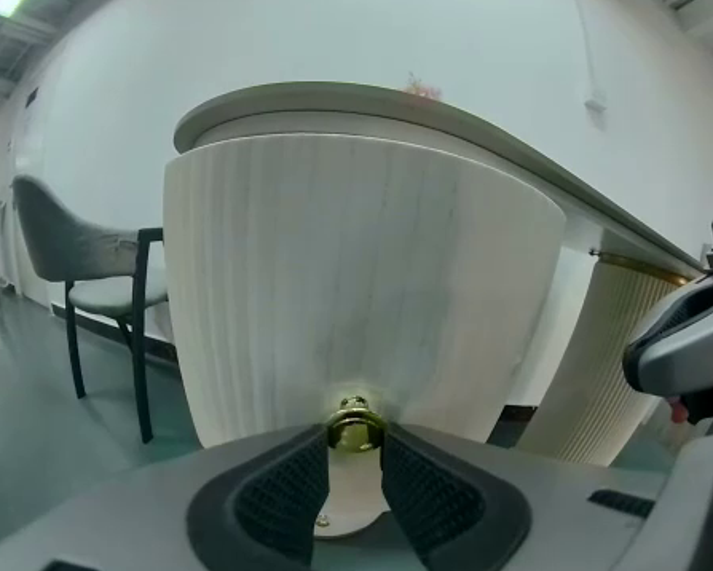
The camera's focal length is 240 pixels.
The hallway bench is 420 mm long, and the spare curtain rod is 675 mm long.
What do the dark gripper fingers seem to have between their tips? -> A shiny gold-coloured knob
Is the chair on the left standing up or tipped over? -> The chair is standing upright on its legs.
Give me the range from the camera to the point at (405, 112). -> about 15.1cm
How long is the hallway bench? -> 420 mm
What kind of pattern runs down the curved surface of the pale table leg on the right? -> Narrow vertical ridges
